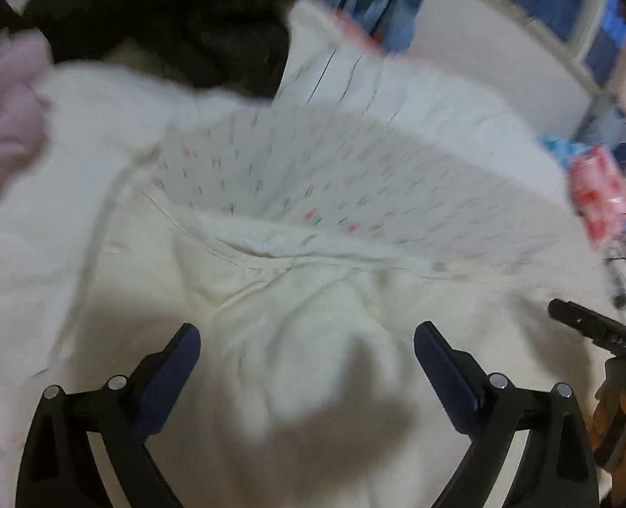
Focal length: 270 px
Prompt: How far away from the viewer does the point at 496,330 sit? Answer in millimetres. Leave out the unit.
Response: 217

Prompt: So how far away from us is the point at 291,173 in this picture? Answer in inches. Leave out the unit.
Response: 10.8

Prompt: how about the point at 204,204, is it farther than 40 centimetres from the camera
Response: Nope

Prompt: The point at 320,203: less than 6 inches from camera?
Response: Nope

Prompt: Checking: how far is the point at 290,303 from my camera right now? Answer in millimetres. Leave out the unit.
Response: 194

